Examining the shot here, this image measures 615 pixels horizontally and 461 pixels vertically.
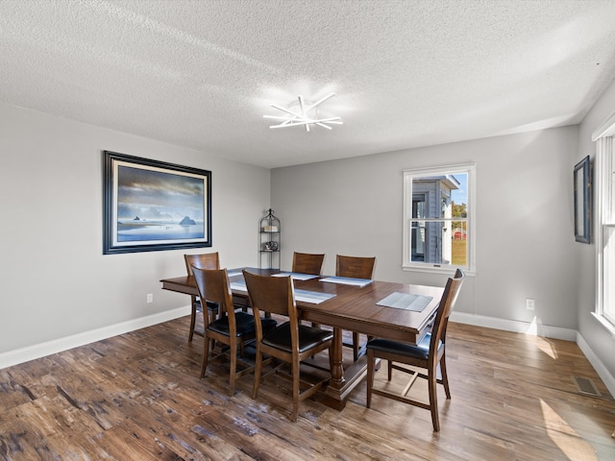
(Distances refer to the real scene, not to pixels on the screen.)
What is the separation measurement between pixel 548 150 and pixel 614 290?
1773mm

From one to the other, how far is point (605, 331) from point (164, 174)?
492 cm

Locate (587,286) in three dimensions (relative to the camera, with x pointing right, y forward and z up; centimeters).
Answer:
(279, 298, -56)

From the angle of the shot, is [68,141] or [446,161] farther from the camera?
[446,161]

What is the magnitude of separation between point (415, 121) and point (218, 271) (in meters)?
2.55

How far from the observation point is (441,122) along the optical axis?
128 inches

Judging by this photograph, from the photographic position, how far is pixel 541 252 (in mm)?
3500

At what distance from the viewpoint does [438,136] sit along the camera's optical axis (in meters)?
3.76

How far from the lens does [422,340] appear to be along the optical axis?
2057mm

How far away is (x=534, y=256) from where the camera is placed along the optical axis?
11.6 ft

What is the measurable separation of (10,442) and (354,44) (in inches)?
126

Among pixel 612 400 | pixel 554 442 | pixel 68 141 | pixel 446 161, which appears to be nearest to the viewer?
pixel 554 442

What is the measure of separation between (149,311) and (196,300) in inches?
41.6

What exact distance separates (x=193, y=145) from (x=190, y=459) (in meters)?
3.66

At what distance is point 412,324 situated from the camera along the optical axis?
1654 millimetres

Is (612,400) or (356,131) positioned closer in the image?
(612,400)

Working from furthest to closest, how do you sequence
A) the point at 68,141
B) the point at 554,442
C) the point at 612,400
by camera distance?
the point at 68,141 → the point at 612,400 → the point at 554,442

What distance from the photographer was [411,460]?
1.65 metres

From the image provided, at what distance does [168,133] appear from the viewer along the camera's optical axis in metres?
3.64

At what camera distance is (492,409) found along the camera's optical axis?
2.10 metres

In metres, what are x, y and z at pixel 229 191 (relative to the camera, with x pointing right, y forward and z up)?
(-1.32, 5.02, 0.65)

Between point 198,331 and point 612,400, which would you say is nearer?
point 612,400

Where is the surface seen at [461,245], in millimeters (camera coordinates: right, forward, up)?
(2085, 4039, -201)
